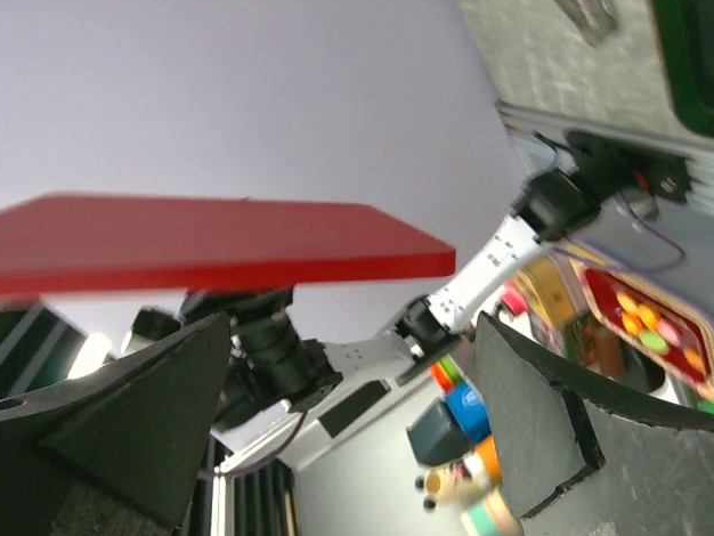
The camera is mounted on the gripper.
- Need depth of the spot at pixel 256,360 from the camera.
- 445 millimeters
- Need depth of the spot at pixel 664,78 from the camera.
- 431 millimeters
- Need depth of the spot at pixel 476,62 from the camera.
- 758 millimeters
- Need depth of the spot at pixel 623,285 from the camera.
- 772 millimeters
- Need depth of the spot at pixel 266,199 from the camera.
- 786 millimeters
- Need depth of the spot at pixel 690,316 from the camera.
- 645 millimeters
